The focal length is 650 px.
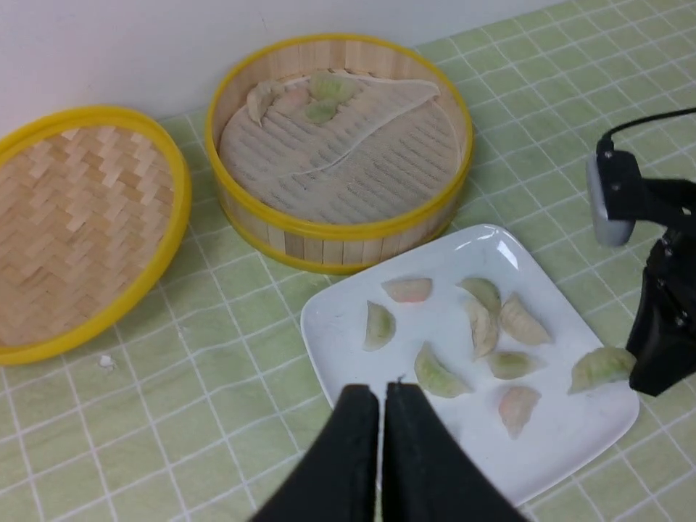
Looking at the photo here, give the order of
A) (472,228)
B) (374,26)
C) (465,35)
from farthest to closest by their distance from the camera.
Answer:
(465,35) > (374,26) > (472,228)

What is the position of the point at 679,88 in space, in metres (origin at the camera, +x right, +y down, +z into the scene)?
(0.399, -0.207, 0.781)

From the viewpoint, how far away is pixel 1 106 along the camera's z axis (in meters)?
0.629

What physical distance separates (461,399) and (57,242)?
390 millimetres

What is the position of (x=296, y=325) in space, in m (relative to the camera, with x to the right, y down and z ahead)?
(-0.047, 0.058, 0.593)

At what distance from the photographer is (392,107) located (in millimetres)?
697

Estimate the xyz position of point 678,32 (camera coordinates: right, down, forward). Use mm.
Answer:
(426, -294, 836)

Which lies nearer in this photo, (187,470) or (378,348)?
(187,470)

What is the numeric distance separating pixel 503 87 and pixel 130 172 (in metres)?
0.432

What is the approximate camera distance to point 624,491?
1.712 feet

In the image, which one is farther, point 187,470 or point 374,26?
point 374,26

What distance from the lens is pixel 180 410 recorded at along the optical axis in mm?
545

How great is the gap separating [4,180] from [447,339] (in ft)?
1.479

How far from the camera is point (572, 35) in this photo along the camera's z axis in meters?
0.826

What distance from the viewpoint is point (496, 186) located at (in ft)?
2.260

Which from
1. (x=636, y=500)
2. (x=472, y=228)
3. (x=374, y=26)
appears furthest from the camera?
(x=374, y=26)

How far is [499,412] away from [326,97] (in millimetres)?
371

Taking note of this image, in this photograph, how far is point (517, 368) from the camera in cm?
56.2

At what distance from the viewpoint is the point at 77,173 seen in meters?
0.638

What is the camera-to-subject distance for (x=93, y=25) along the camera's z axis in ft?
1.978

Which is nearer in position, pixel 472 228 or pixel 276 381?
pixel 276 381

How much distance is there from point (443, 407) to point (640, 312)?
17.9 cm

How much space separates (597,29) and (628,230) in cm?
54.7
